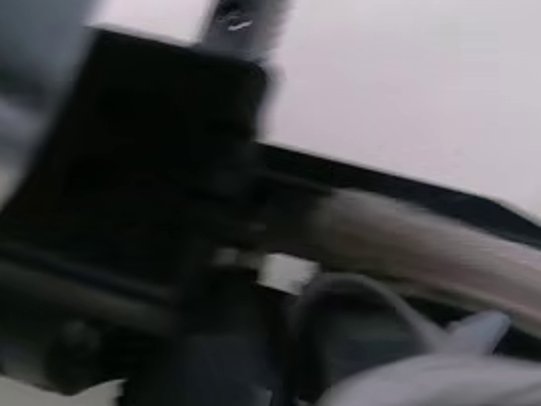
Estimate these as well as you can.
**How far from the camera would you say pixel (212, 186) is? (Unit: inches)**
3.3

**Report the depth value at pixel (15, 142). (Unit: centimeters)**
6.2

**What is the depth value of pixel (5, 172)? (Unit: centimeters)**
6.3

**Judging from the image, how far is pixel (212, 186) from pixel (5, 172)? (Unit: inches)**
1.0

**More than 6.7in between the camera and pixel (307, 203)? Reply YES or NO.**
NO

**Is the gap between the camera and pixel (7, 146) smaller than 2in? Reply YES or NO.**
NO

